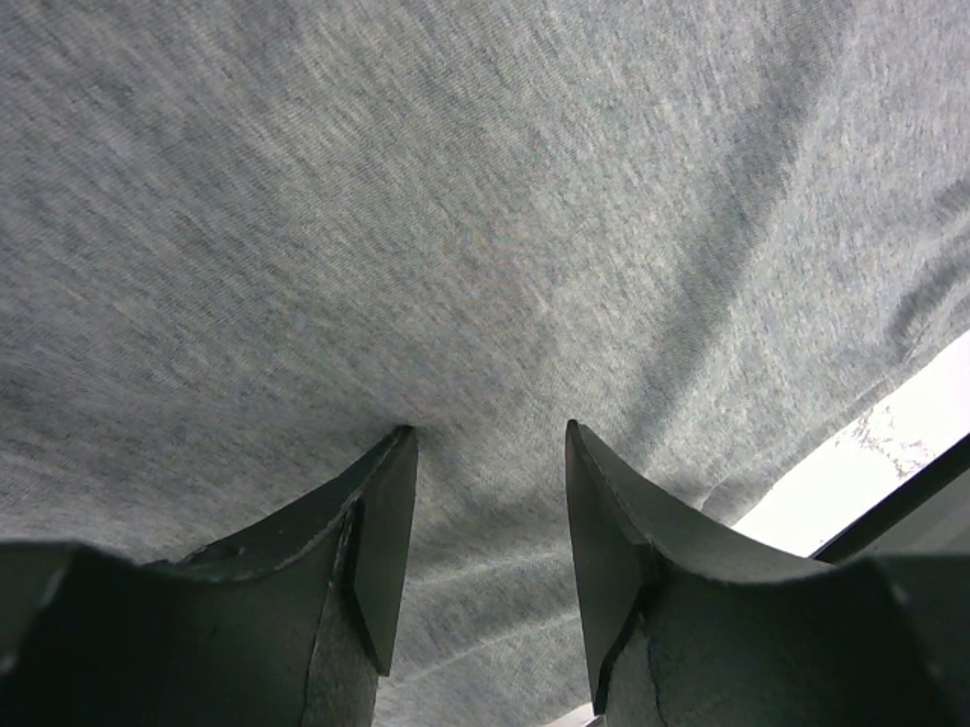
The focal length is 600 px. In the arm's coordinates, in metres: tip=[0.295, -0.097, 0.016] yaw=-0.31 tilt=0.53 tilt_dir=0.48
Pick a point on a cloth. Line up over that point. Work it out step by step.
Cloth: at (308, 226)
Going straight down, the gripper lands at: (474, 421)
Error right in the picture ≈ -0.034 m
Error up in the picture ≈ 0.056 m
Picture right, in the arm's axes = (cos(yaw), sin(yaw)) = (cos(-0.31), sin(-0.31)) = (0.952, -0.305)
Picture up, in the arm's axes = (-sin(yaw), cos(yaw)) = (0.305, 0.952)
Move = error right × picture right + error up × picture up = -0.034 × (0.952, -0.305) + 0.056 × (0.305, 0.952) = (-0.015, 0.064) m
Goal = tip + move = (0.295, -0.097) + (-0.015, 0.064) = (0.280, -0.033) m
Distance to move = √((-0.015)² + 0.064²) = 0.066 m
Lined up before moving (within 0.02 m)? 0.066 ≥ 0.02, so no
